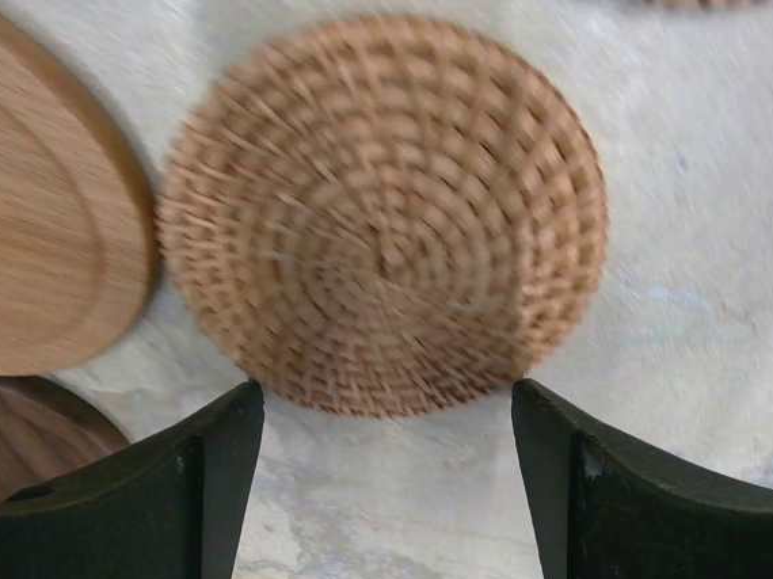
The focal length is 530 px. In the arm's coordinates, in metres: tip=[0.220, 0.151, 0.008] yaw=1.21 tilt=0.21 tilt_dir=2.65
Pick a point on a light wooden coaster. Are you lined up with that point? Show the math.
Light wooden coaster: at (50, 243)
Spot straight below the gripper: (386, 389)
Error right in the picture ≈ -0.072 m
Error up in the picture ≈ 0.050 m
Picture right, in the arm's axes = (cos(yaw), sin(yaw)) = (cos(1.21), sin(1.21)) = (0.353, 0.936)
Picture up, in the arm's axes = (-sin(yaw), cos(yaw)) = (-0.936, 0.353)
Move = error right × picture right + error up × picture up = -0.072 × (0.353, 0.936) + 0.050 × (-0.936, 0.353) = (-0.072, -0.050) m
New position = tip + move = (0.220, 0.151) + (-0.072, -0.050) = (0.148, 0.101) m
Length of the move = √((-0.072)² + (-0.050)²) = 0.088 m
Lined up (within 0.02 m)? 0.088 ≥ 0.02, so no
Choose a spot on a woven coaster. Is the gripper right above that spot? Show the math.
Woven coaster: at (383, 209)
Spot straight below the gripper: (386, 389)
Error right in the picture ≈ 0.000 m
Error up in the picture ≈ 0.056 m
Picture right, in the arm's axes = (cos(yaw), sin(yaw)) = (cos(1.21), sin(1.21)) = (0.353, 0.936)
Picture up, in the arm's axes = (-sin(yaw), cos(yaw)) = (-0.936, 0.353)
Move = error right × picture right + error up × picture up = 0.000 × (0.353, 0.936) + 0.056 × (-0.936, 0.353) = (-0.052, 0.020) m
New position = tip + move = (0.220, 0.151) + (-0.052, 0.020) = (0.168, 0.171) m
Length of the move = √((-0.052)² + 0.020²) = 0.056 m
Lined up (within 0.02 m)? 0.056 ≥ 0.02, so no
